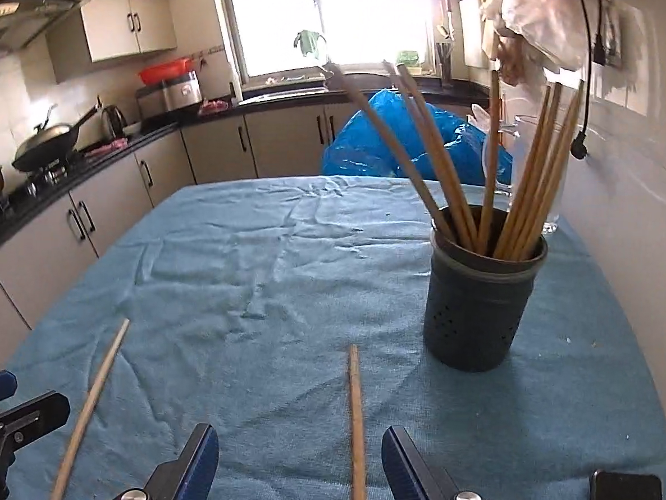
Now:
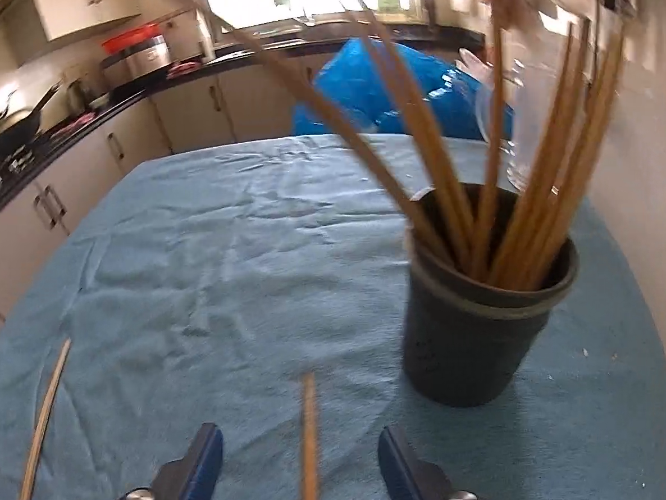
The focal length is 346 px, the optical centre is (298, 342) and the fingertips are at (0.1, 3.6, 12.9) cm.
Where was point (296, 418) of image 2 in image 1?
[343, 376]
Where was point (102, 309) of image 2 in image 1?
[161, 297]
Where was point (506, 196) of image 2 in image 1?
[500, 213]
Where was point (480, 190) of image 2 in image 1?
[481, 210]
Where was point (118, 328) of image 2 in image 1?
[179, 312]
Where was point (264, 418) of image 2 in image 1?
[315, 377]
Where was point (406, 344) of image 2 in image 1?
[426, 325]
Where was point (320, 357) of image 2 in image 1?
[360, 335]
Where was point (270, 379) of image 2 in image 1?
[320, 350]
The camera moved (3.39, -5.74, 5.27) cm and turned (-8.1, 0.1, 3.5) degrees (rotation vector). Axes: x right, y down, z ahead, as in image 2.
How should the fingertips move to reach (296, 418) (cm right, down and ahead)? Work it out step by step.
In image 1: (343, 376)
Lens distortion: small
Without the rotation = (343, 376) rotated by (8.1, -0.1, -3.5) degrees = (343, 324)
Parallax in y = 324 − 418 = -94 px
Pixels from centre = 324 − 342 = -18 px
Depth = (focal length × move down − pixels from centre × move ahead) / parallax = (346 × (-5.74) − (-18) × 5.27) / (-94) = (-1986.04 − (-94.86)) / (-94) = -1891.18 / (-94) = 20.1 cm
Right of the camera = (x − centre x) × depth / focal length = (296 − 298) × 20.1 / 346 = -0.1 cm
Down from the camera = (y − centre y) × depth / focal length = (418 − 342) × 20.1 / 346 = 4.4 cm
Offset = (right, down, depth) − fingertips = (-0.1, 4.4, 20.1) − (0.1, 3.6, 12.9) = (-0.2, 0.8, 7.2) cm
Between the fingers? no
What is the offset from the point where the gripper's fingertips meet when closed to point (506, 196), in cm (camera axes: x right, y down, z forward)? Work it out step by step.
In image 1: (500, 213)
Lens distortion: too large to triangulate
Depth ≈ 14.0 cm
Right of the camera ≈ 10.5 cm
Down from the camera ≈ -7.3 cm
Offset = (right, down, depth) − fingertips = (10.5, -7.3, 14.0) − (0.1, 3.6, 12.9) = (10.4, -10.9, 1.1) cm
Between the fingers? no
